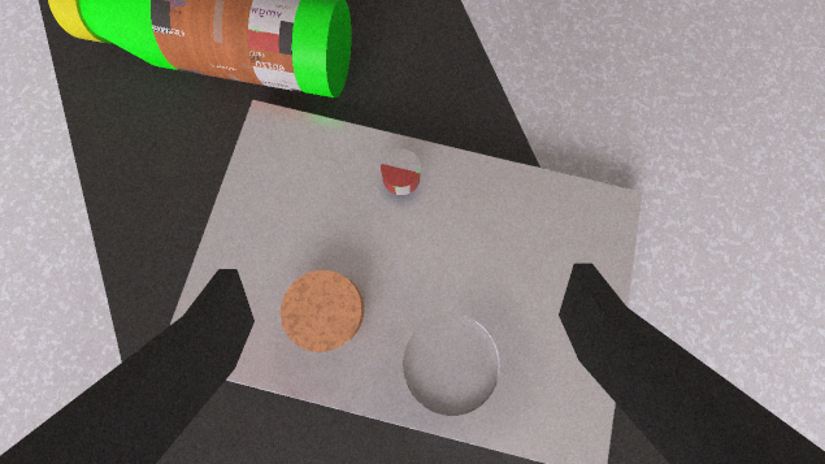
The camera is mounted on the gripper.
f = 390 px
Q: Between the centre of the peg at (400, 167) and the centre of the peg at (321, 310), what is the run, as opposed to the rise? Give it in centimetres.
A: 7.0 centimetres
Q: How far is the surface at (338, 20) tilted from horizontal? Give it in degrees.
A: 90°
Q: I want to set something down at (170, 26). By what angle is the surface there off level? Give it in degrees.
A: 40°
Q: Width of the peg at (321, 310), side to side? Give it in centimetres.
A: 3.3 centimetres
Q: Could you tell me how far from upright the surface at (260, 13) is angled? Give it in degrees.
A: 80°
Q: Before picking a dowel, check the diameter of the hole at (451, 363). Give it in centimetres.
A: 4.2 centimetres
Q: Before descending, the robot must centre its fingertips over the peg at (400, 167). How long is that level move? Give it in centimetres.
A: 5.8 centimetres
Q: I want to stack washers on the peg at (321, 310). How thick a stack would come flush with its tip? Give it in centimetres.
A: 1.1 centimetres
